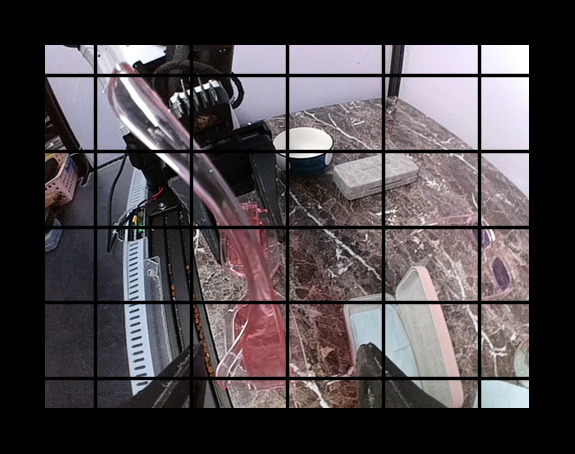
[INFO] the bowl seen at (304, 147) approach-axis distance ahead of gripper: 39.9 centimetres
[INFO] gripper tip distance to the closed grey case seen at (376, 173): 40.0 centimetres
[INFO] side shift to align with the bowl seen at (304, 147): 4.1 centimetres right
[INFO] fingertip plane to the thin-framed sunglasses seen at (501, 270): 19.1 centimetres
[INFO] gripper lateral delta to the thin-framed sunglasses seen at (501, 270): 36.1 centimetres right
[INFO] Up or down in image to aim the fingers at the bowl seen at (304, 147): Up
